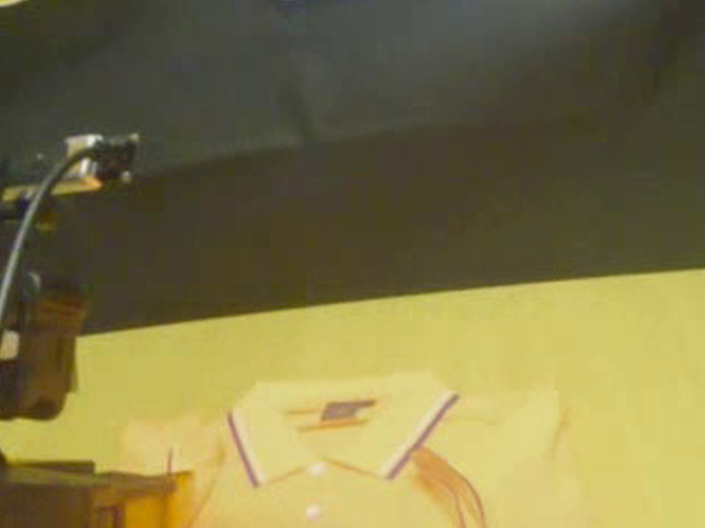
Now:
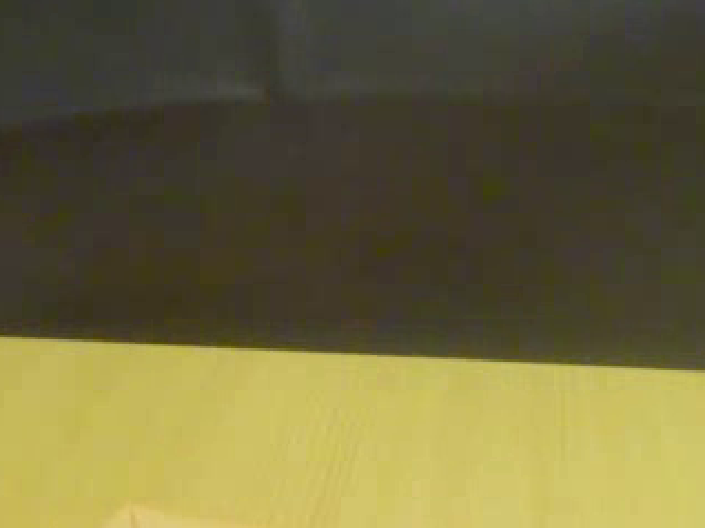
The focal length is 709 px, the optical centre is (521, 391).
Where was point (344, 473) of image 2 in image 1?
[389, 353]
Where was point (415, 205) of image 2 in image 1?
[404, 198]
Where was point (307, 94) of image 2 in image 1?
[327, 138]
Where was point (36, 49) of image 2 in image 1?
[135, 124]
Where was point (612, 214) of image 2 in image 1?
[525, 186]
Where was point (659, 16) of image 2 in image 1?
[529, 62]
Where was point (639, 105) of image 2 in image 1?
[528, 117]
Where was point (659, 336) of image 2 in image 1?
[573, 260]
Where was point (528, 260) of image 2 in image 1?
[479, 223]
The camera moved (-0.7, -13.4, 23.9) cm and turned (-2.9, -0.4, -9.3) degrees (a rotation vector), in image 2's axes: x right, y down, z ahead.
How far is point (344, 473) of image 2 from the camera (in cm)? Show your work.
In image 1: (389, 353)
Lens distortion: too large to triangulate
Depth by eye ≈ 36.1 cm
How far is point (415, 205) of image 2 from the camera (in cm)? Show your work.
In image 1: (404, 198)
Lens distortion: too large to triangulate
Depth by eye ≈ 41.0 cm
